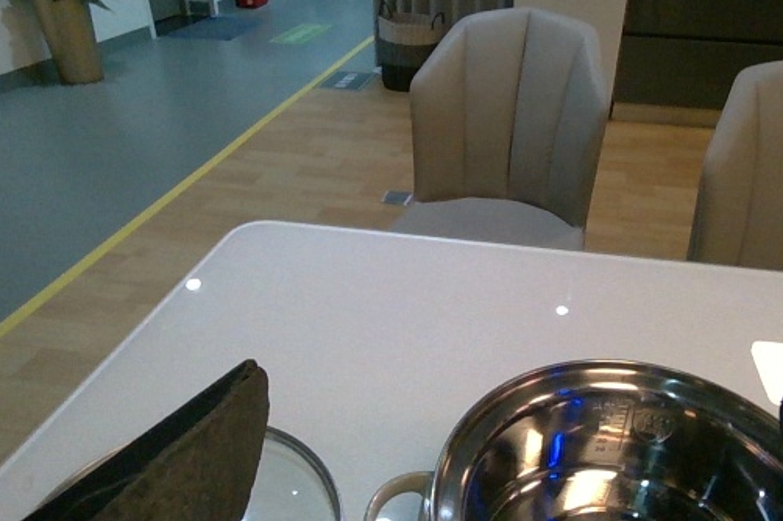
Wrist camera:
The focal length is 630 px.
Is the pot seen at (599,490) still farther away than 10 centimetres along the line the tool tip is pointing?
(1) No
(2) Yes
2
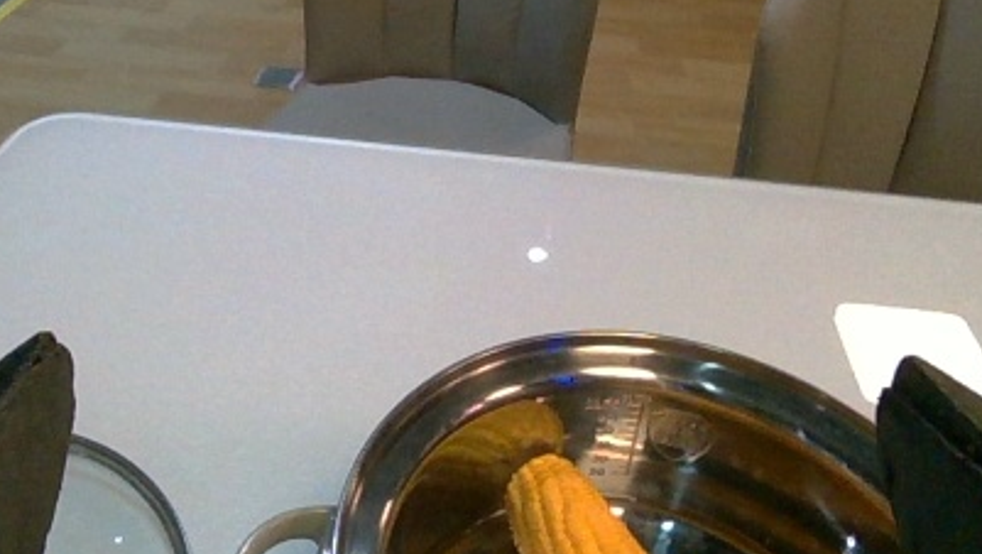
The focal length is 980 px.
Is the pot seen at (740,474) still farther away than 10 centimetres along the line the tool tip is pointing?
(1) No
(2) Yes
2
